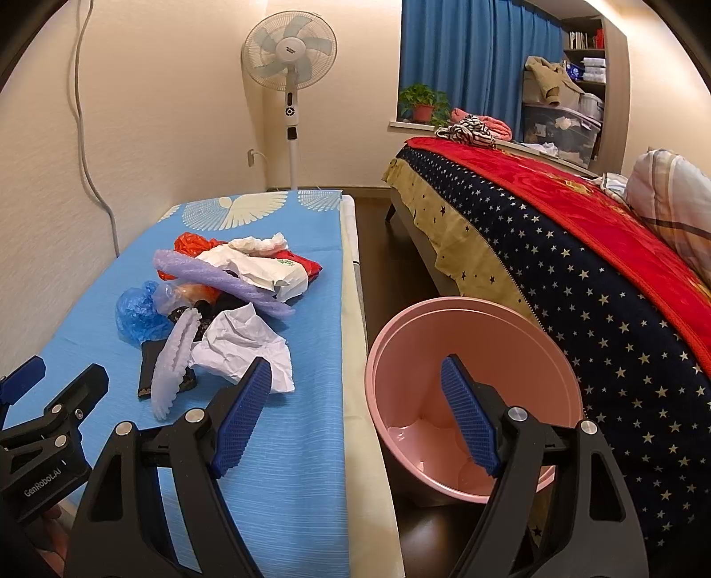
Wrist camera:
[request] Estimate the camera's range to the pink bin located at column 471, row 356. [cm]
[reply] About 34.9 centimetres
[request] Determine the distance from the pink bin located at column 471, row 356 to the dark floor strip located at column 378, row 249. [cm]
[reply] About 87.8 centimetres
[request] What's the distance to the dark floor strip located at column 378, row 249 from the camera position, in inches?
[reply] About 46.5 inches
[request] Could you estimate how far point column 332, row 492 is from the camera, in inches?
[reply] About 5.4 inches
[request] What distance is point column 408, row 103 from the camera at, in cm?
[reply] About 146.9 centimetres
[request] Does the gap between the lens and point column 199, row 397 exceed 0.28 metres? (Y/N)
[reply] N
